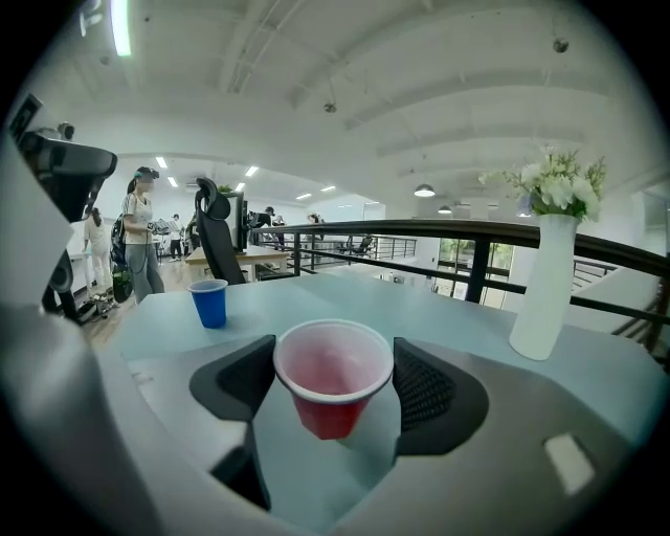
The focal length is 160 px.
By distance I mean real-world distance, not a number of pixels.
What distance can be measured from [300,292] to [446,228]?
62.7 cm

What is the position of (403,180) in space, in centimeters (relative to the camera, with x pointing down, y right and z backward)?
(-304.9, 252.1, -526.6)

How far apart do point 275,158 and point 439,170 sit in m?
4.525

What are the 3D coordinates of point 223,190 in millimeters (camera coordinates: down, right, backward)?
(-714, -1103, -1293)

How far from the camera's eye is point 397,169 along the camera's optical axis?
14.982 feet

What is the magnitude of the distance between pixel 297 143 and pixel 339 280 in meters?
3.341

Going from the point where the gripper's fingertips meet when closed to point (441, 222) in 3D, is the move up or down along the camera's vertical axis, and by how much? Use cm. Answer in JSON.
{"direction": "up", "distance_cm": 22.6}

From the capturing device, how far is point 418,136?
3.001m

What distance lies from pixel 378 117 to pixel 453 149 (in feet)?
6.984

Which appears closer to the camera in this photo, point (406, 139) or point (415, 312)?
point (415, 312)

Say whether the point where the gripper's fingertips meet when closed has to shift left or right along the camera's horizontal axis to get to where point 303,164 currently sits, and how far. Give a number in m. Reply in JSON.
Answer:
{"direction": "left", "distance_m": 0.678}

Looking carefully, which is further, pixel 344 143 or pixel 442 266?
pixel 442 266

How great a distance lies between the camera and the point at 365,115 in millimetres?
2631

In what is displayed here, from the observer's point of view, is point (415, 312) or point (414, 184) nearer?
point (415, 312)

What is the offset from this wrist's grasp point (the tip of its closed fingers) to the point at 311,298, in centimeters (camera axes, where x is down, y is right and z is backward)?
(5.4, -6.4, -35.0)

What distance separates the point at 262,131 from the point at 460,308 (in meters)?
3.525

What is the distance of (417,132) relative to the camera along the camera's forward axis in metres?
2.864

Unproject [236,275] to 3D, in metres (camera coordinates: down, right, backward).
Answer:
(0.067, -0.497, -0.717)

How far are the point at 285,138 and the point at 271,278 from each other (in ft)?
9.750

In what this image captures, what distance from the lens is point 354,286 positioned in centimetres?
58.8

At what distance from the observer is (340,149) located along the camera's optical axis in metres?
3.408

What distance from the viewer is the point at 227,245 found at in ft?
2.353

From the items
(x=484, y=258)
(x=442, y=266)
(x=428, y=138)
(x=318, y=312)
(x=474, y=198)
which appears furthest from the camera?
(x=442, y=266)

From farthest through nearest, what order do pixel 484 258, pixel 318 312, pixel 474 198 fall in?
pixel 474 198 > pixel 484 258 > pixel 318 312

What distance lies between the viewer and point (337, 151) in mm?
3390

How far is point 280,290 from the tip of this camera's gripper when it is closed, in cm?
42.8

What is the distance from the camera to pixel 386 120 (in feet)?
8.930
